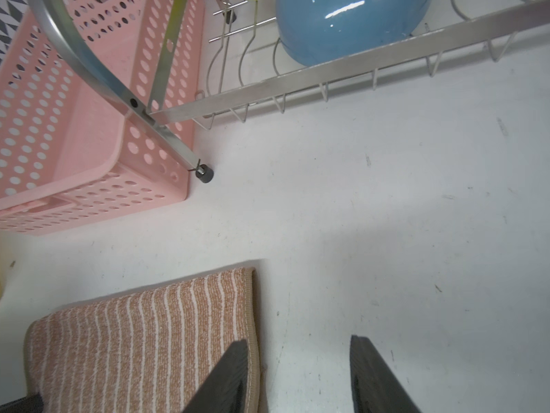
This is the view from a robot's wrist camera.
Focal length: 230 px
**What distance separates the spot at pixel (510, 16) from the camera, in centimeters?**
12.0 cm from the camera.

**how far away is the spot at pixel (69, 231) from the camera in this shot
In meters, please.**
Its depth is about 0.270 m.

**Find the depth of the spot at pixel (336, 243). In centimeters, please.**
It's roughly 17.8 cm from the lens.

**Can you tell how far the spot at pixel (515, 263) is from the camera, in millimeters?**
It's about 143 mm away.

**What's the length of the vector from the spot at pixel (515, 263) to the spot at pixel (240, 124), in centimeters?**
Somewhere around 23.9 cm.

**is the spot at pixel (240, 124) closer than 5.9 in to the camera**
No.

